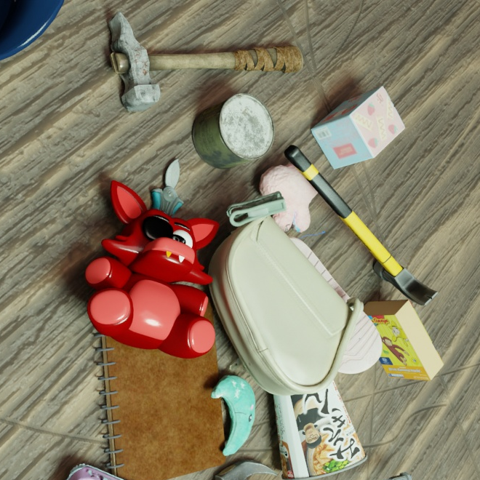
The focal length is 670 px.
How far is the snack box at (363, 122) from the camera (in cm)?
104.6
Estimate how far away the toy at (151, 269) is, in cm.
79.9
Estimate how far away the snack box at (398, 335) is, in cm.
106.1
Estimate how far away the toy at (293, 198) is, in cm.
98.9
